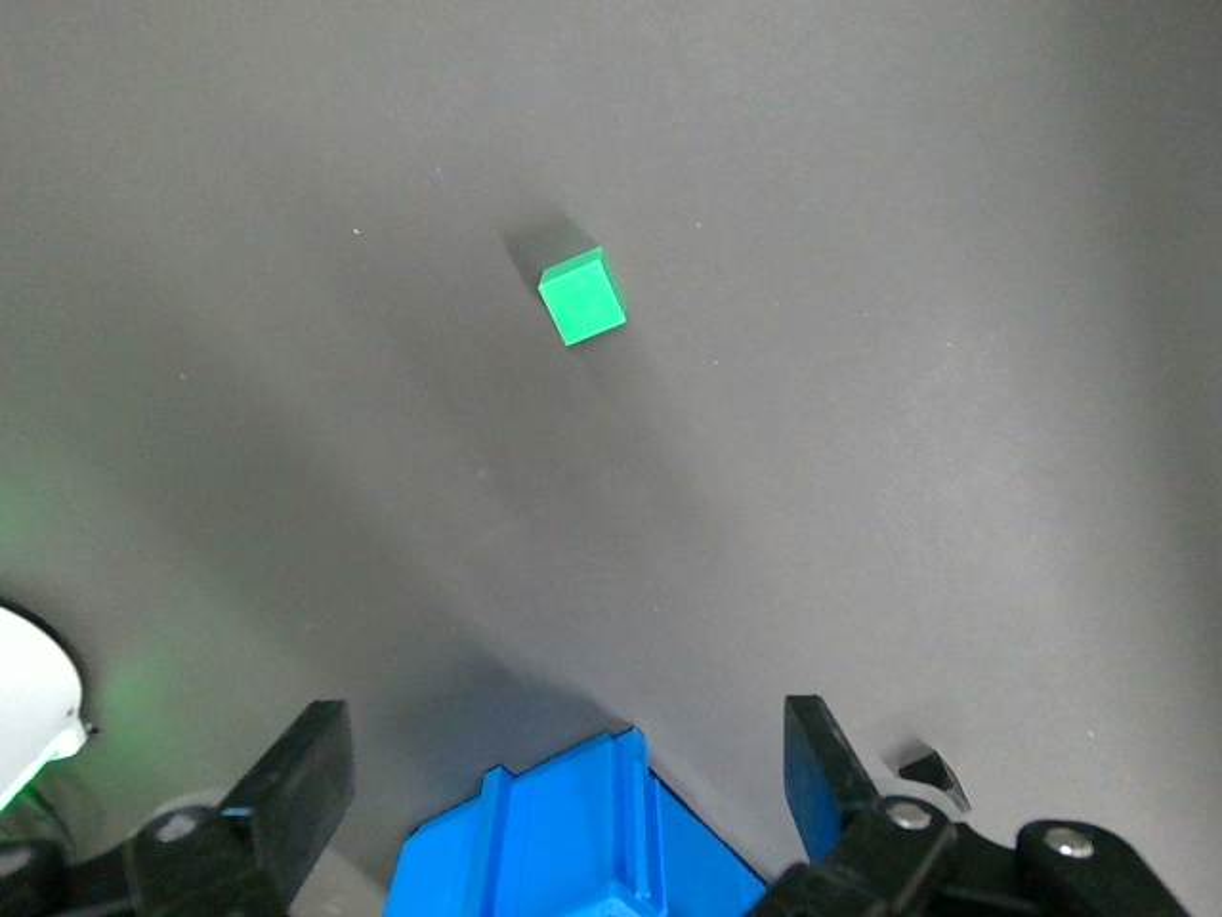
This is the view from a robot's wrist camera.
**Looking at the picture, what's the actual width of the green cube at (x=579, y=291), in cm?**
3.7 cm

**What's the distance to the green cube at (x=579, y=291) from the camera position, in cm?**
38.0 cm

